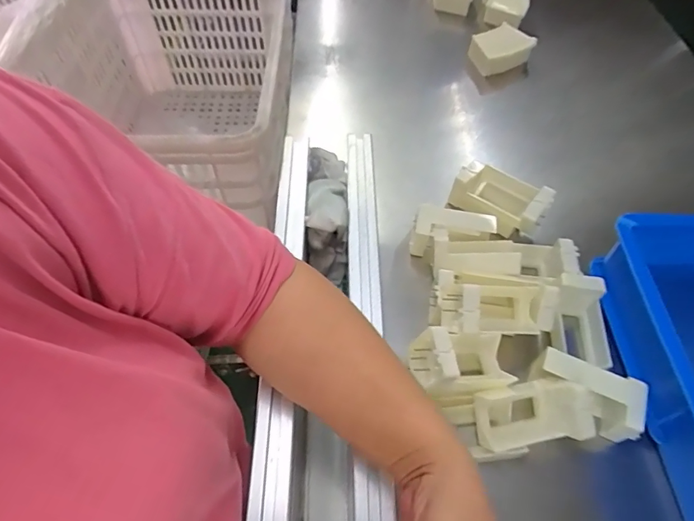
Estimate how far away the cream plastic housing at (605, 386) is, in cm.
45.2
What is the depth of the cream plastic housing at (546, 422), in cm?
42.9
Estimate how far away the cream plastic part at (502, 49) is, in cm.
81.5
